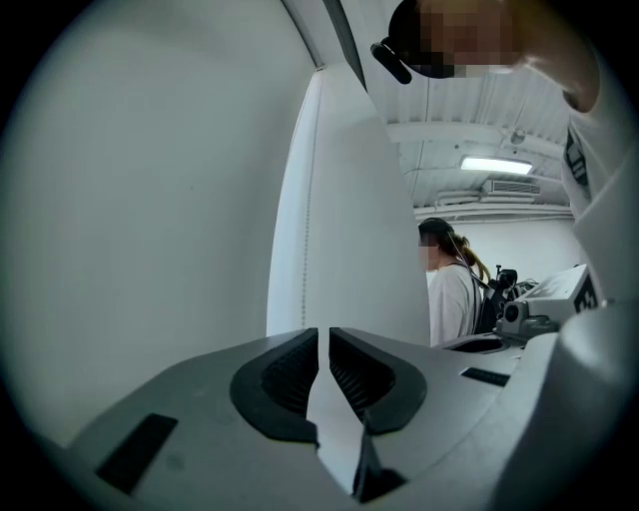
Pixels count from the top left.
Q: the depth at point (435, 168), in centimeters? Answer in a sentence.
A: Point (435, 168) is at a depth of 151 centimeters.
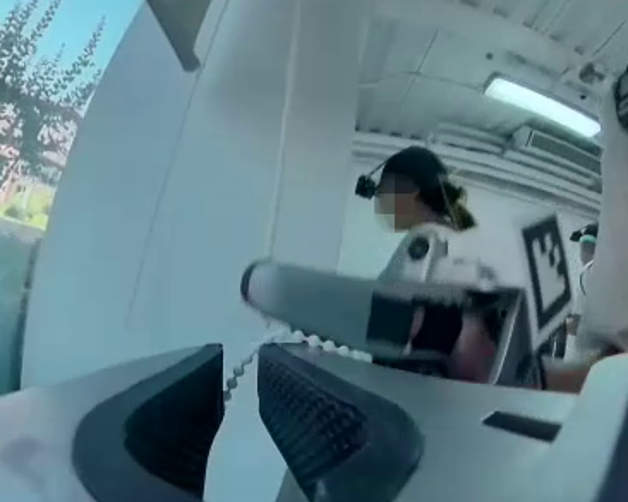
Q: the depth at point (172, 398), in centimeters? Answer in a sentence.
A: Point (172, 398) is at a depth of 7 centimeters.
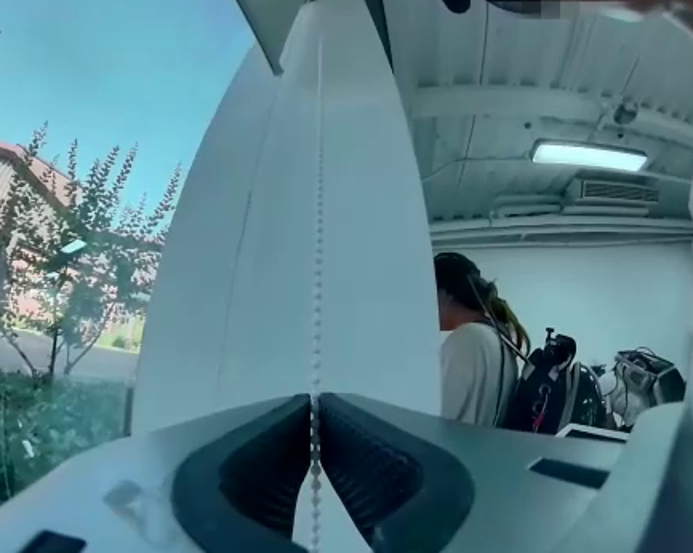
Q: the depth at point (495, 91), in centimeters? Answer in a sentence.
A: Point (495, 91) is at a depth of 122 centimeters.
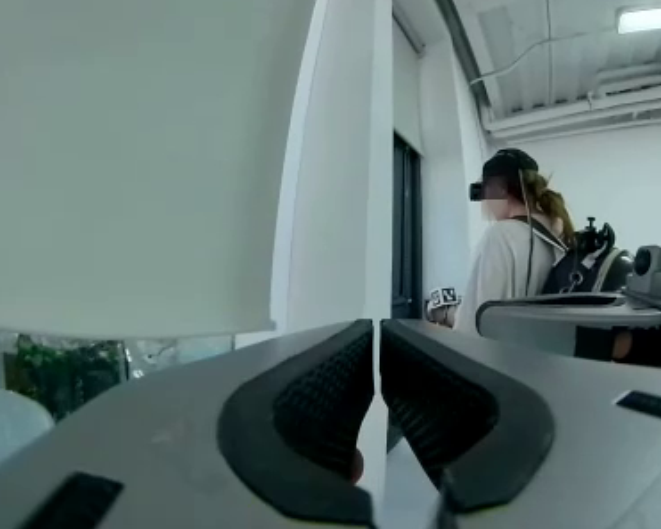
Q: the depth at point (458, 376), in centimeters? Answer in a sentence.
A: Point (458, 376) is at a depth of 7 centimeters.
